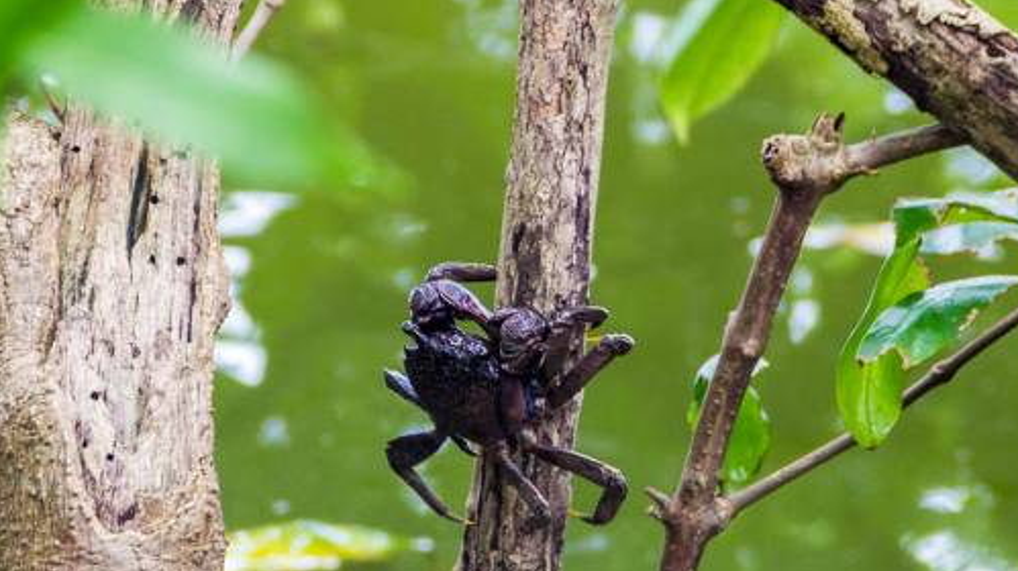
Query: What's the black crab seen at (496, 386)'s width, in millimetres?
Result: Approx. 57 millimetres.
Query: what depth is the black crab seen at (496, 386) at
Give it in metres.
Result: Approx. 0.539 metres.
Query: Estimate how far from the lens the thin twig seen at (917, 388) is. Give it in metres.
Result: Approx. 0.560 metres.
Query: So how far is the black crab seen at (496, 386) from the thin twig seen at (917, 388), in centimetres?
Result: Approx. 9.9 centimetres.
